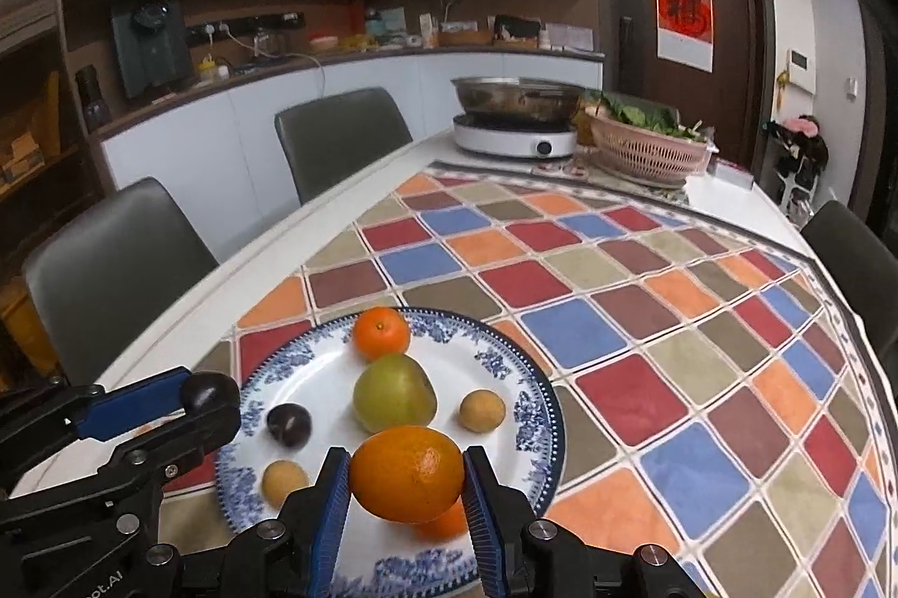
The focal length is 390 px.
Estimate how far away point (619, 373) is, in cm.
25.2
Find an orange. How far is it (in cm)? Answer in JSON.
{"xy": [406, 475], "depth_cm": 10.4}
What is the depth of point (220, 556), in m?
0.069
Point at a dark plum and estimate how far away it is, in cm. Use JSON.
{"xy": [208, 392], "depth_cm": 13.6}
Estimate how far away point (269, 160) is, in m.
0.981
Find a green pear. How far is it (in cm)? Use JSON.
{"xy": [394, 394], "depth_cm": 21.1}
